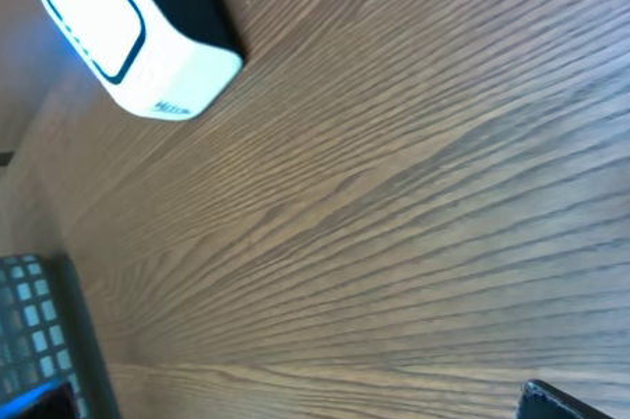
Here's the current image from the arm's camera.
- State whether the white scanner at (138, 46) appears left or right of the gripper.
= left
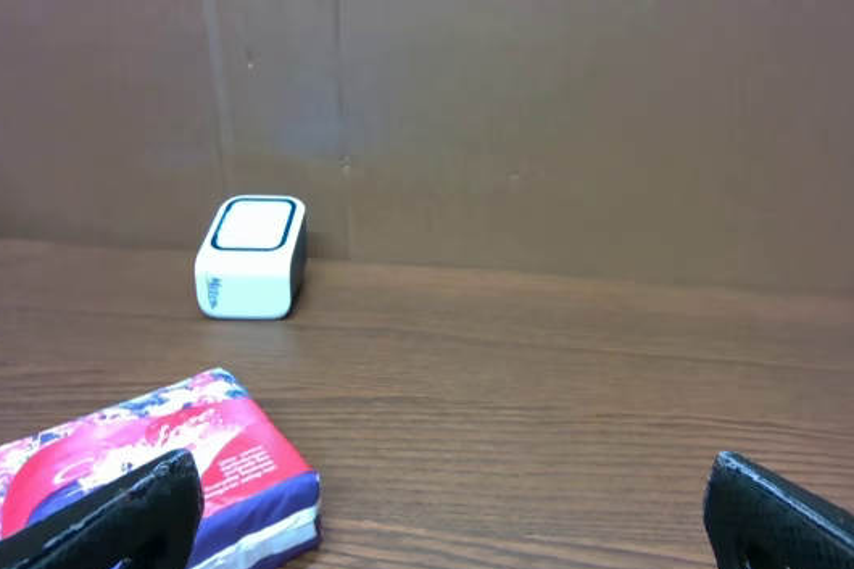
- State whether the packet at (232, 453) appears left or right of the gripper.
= left
